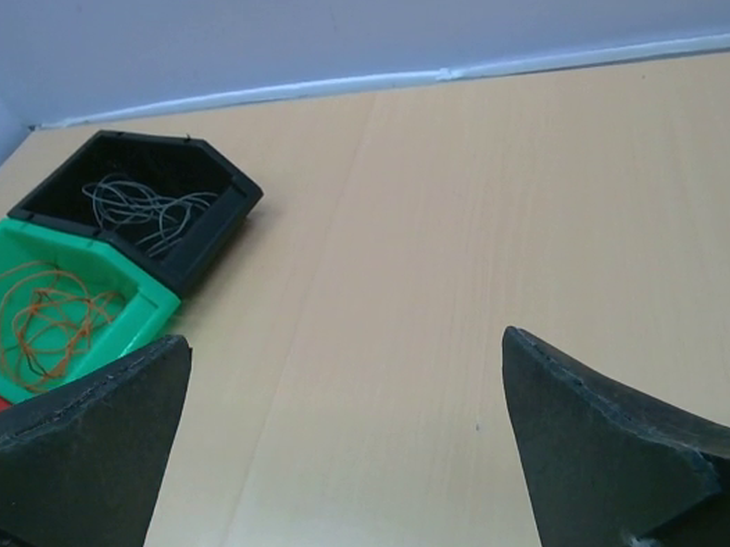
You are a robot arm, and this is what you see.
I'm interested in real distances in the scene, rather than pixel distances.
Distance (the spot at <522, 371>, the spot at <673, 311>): 25.3 cm
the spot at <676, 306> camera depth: 33.5 cm
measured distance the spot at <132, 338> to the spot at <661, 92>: 47.0 cm
